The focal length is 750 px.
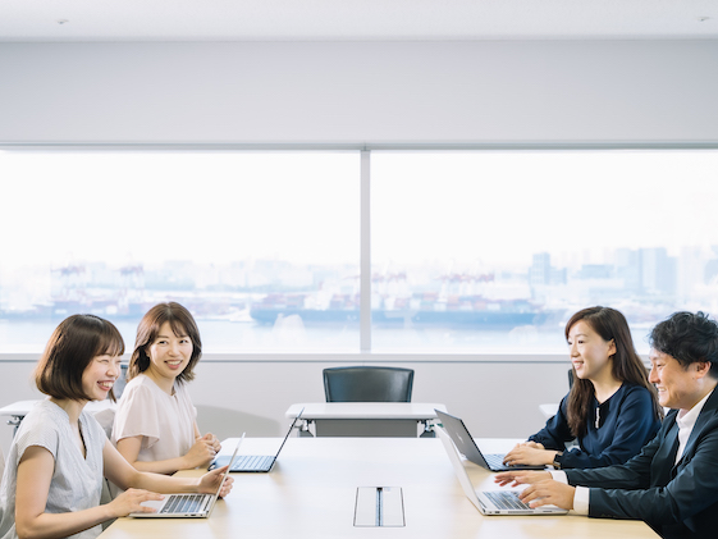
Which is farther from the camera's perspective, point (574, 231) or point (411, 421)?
point (574, 231)

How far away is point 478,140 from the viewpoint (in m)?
5.11

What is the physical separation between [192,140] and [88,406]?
2.00m

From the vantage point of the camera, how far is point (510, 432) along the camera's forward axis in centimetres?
511

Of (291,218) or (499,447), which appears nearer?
(499,447)

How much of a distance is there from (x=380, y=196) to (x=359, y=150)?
35cm

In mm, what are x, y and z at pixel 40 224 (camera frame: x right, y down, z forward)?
(-2229, -314, 5286)

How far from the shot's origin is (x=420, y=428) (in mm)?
4446

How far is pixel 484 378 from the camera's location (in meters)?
5.12

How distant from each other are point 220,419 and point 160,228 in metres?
1.39

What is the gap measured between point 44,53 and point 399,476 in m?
4.07

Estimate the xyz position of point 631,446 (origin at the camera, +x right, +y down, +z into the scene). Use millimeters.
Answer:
(975, 631, 2679)

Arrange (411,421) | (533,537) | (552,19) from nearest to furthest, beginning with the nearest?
(533,537) < (411,421) < (552,19)

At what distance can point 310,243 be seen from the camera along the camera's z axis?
5304 millimetres

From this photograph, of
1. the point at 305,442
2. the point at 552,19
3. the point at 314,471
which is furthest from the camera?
the point at 552,19

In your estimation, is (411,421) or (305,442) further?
(411,421)

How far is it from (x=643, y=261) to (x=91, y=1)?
3935 mm

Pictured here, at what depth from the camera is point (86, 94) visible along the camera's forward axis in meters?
5.16

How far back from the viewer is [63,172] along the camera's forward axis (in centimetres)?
527

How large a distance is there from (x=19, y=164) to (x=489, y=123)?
3.26 m

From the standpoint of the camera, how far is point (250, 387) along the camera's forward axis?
203 inches

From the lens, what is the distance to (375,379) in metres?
4.44

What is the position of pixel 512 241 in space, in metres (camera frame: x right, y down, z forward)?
(1.08, -0.20, 5.28)
